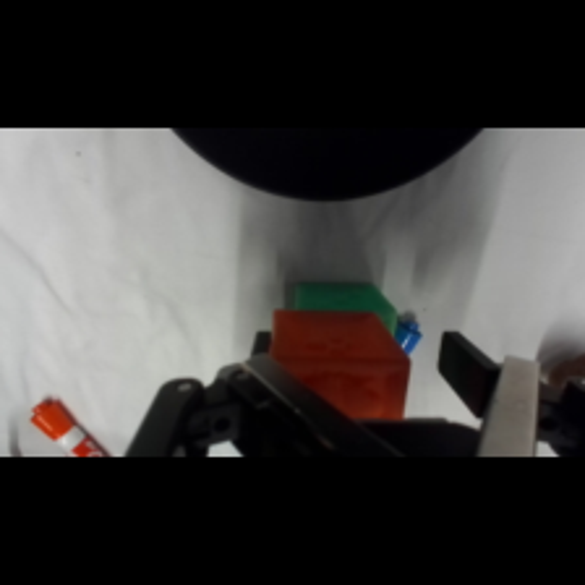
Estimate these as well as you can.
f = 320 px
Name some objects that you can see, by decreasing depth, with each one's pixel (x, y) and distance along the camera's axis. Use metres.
- orange marker: [50, 419], 0.236 m
- blue object: [408, 335], 0.214 m
- green block: [343, 299], 0.189 m
- red block: [353, 361], 0.118 m

